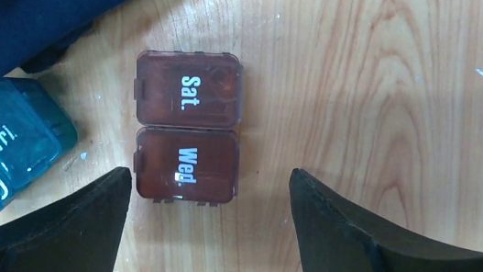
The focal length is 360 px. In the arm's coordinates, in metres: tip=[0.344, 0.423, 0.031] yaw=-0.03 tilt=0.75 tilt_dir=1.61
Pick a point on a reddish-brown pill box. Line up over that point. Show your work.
Reddish-brown pill box: at (192, 91)
Spot straight below the gripper: (209, 178)
Offset right in the picture ≈ -0.004 m
Offset up in the picture ≈ 0.036 m
Picture right, in the arm's axes = (cos(yaw), sin(yaw)) = (cos(-0.03), sin(-0.03)) = (1.000, -0.030)
Picture up, in the arm's axes = (-sin(yaw), cos(yaw)) = (0.030, 1.000)
Move = offset right × picture right + offset up × picture up = -0.004 × (1.000, -0.030) + 0.036 × (0.030, 1.000) = (-0.003, 0.036) m
Goal = tip + move = (0.344, 0.423) + (-0.003, 0.036) = (0.341, 0.459) m
Distance to move = √((-0.003)² + 0.036²) = 0.036 m
Already lined up (within 0.02 m)? 0.036 ≥ 0.02, so no
